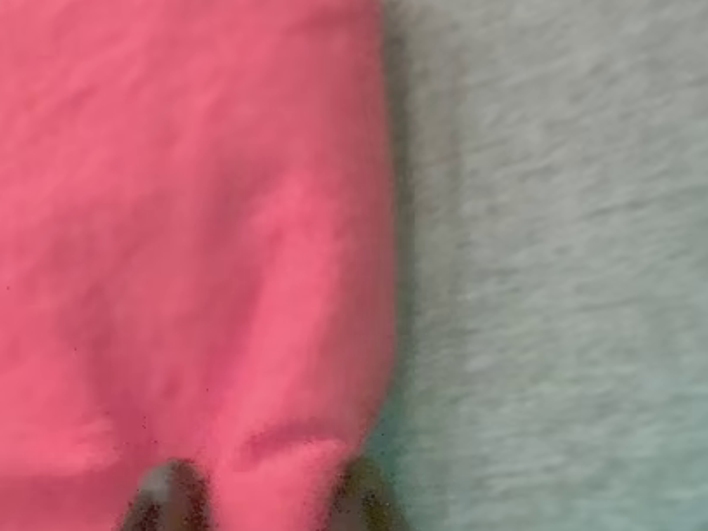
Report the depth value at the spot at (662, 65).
10.2 centimeters.
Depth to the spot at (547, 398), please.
9.0 centimeters.
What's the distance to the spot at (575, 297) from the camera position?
9.4 centimeters.
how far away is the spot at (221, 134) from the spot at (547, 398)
4.5 centimeters.
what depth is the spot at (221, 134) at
9.7 centimeters.
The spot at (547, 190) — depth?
10.1 centimeters.
